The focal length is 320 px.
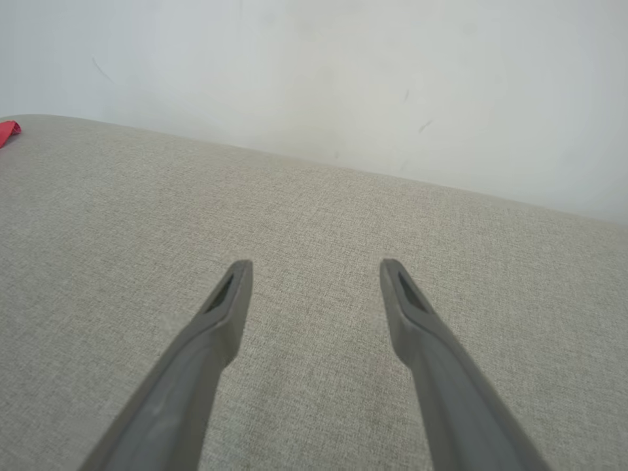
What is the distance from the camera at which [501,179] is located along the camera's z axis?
0.418 meters

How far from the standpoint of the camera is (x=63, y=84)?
1.984ft

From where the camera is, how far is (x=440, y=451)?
0.061 meters

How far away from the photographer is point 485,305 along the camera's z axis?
0.191 metres

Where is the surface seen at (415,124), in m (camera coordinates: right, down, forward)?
(0.134, -0.146, 0.417)

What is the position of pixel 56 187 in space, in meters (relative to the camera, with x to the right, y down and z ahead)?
(-0.224, -0.042, 0.279)

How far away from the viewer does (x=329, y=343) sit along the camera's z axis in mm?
171

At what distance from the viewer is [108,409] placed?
14.8cm

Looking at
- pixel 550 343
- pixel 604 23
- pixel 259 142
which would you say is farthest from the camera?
pixel 259 142

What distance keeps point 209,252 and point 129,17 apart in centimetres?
46.6

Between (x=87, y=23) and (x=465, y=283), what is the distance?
2.172 feet

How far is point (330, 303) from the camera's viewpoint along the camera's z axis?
19.0 centimetres

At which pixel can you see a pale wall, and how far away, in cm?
(366,79), 40.4 cm

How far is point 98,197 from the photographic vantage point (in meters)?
0.266

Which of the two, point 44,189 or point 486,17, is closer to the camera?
point 44,189

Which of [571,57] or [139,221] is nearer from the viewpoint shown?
[139,221]

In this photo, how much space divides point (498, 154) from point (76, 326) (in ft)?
1.496

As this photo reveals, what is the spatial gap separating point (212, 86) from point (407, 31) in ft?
0.964
